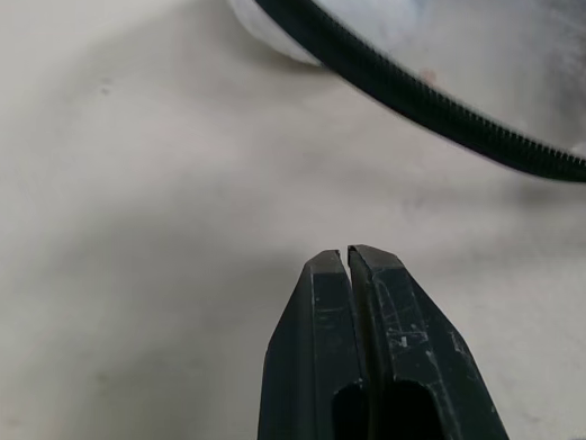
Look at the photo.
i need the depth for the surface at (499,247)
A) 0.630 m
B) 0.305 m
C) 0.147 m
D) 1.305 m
C) 0.147 m

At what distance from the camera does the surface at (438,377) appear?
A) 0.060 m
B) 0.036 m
A) 0.060 m

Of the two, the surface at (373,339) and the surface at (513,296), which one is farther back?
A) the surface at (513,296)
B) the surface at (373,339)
A) the surface at (513,296)

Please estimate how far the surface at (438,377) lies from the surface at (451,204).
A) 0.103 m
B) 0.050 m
A) 0.103 m

